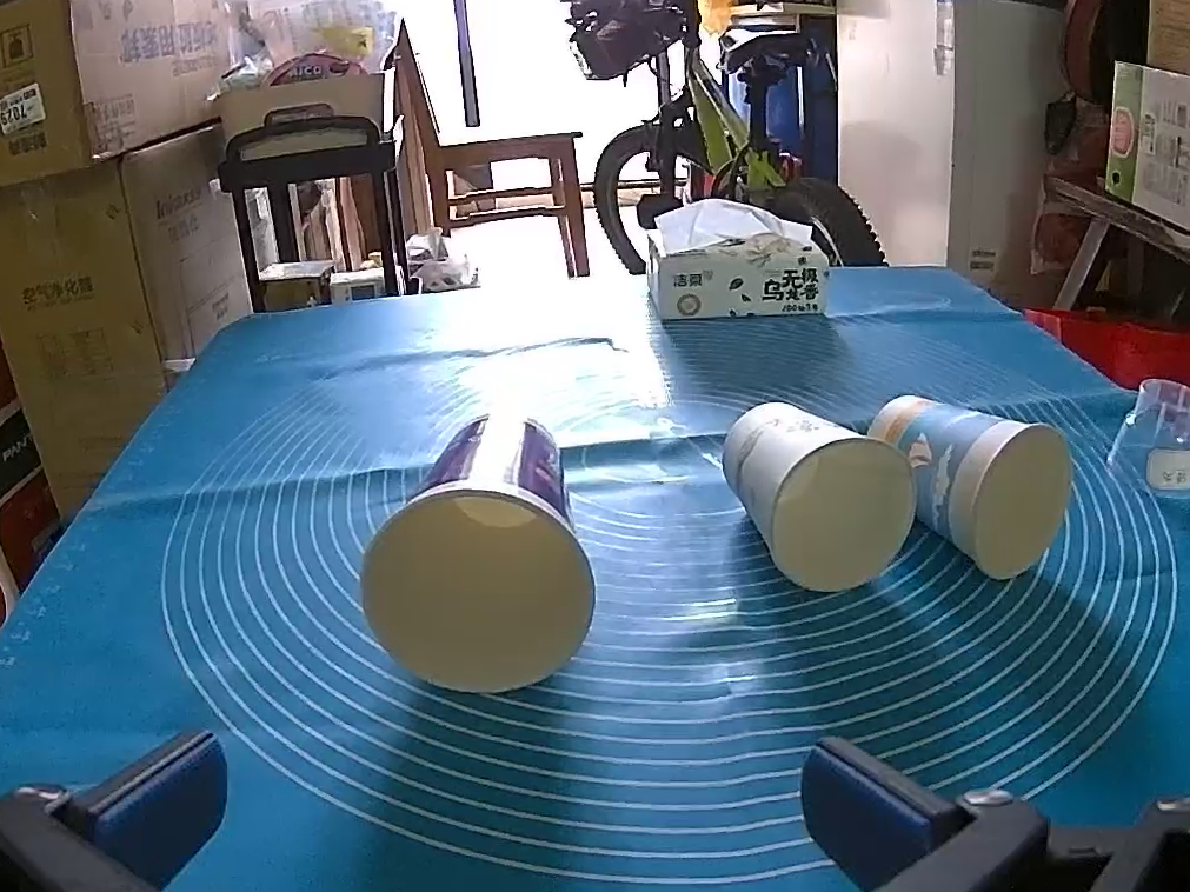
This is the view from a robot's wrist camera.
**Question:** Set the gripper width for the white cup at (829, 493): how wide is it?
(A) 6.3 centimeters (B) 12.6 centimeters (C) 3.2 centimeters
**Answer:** (A)

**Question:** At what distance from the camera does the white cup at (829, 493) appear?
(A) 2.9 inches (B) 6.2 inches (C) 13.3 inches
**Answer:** (C)

